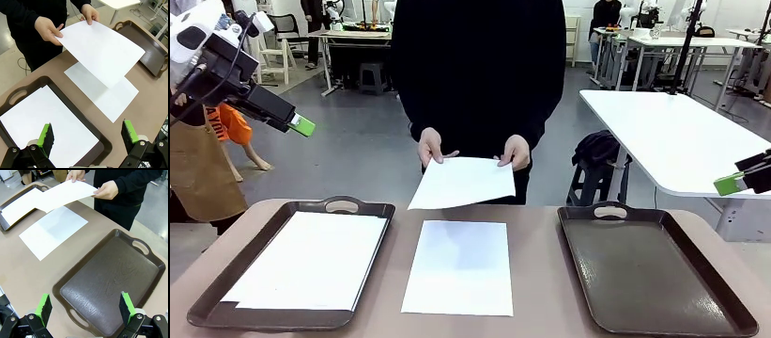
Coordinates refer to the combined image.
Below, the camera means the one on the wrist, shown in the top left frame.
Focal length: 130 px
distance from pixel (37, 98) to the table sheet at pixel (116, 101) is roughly 12.8in
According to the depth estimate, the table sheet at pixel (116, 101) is 20.7in from the camera.
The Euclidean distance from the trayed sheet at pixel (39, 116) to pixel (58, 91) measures 4.8in.
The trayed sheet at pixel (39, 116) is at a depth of 17.2in.
